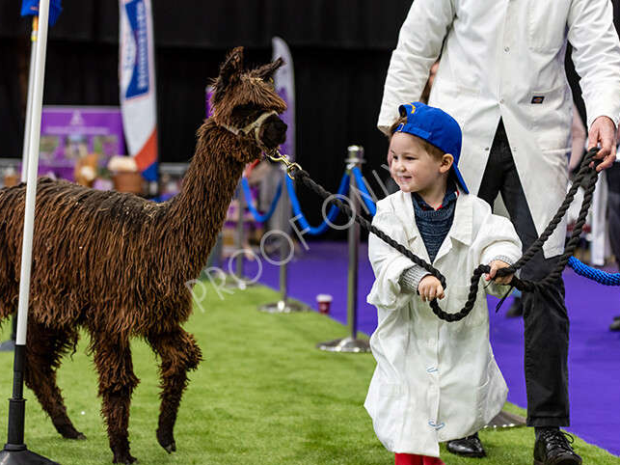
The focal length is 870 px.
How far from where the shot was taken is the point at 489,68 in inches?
114

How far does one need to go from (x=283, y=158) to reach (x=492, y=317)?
4496 millimetres

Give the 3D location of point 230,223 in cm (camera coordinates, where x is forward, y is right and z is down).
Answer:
(1126, -102, -12)

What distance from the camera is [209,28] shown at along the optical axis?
13284mm

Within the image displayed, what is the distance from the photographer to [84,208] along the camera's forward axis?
2787mm

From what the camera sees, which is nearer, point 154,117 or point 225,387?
point 225,387

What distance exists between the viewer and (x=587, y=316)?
687cm

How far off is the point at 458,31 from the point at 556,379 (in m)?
1.21

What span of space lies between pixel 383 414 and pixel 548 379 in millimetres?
697

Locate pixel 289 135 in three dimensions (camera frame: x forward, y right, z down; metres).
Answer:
(8.34, -0.19, -0.93)

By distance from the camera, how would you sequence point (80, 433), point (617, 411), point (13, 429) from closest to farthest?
1. point (13, 429)
2. point (80, 433)
3. point (617, 411)

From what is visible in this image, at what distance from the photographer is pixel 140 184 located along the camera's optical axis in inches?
400

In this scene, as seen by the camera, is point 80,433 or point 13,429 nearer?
point 13,429

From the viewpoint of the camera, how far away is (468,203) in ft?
8.14

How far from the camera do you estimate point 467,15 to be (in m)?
2.93

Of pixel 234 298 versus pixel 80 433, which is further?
pixel 234 298

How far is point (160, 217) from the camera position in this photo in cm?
273

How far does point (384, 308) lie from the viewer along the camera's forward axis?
2.43 m

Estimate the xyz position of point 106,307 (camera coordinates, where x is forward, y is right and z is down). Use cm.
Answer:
(268, -63, 23)

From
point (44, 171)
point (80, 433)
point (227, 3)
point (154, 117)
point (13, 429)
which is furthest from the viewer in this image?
point (227, 3)

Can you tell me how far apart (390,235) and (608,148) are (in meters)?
0.69

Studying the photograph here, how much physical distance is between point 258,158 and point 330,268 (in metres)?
8.04

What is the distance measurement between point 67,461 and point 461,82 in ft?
5.93
